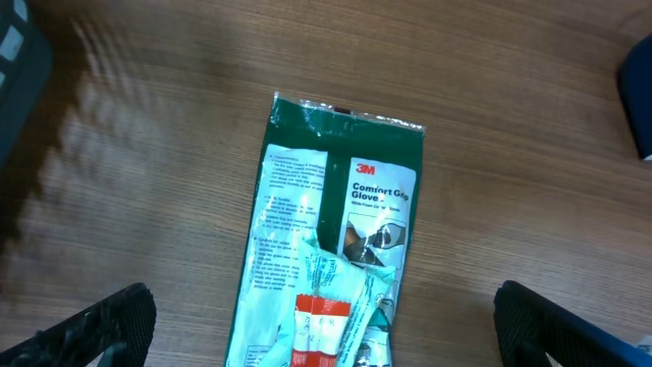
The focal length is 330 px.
Left or right of the claw is the green glove package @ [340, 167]? Answer: Right, I think.
How much more must the gripper move forward for its fingers to be level with the green glove package? Answer: Around 18.2cm to go.
